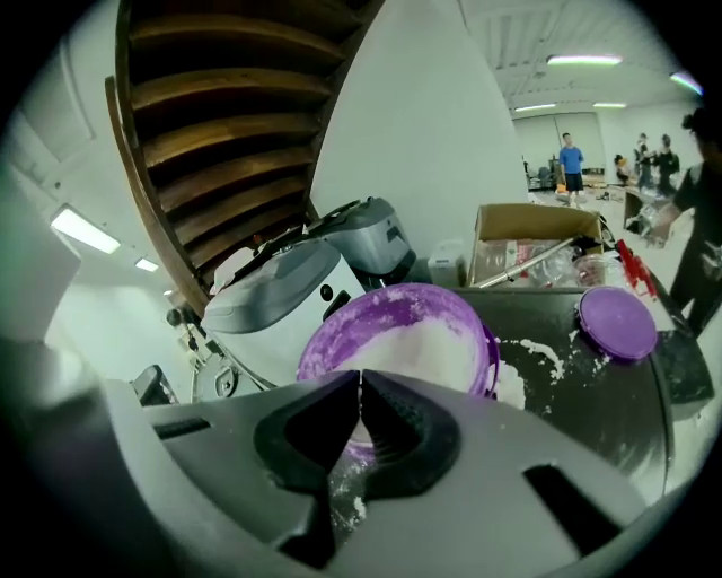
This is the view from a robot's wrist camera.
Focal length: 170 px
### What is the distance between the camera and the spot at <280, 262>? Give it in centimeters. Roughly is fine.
43 cm

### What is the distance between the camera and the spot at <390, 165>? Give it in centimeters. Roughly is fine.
102 cm

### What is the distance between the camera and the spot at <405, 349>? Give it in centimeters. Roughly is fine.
20 cm

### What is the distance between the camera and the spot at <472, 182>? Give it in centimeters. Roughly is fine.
85 cm

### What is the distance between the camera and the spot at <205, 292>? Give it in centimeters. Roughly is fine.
113 cm

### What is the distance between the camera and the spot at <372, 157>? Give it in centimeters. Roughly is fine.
104 cm

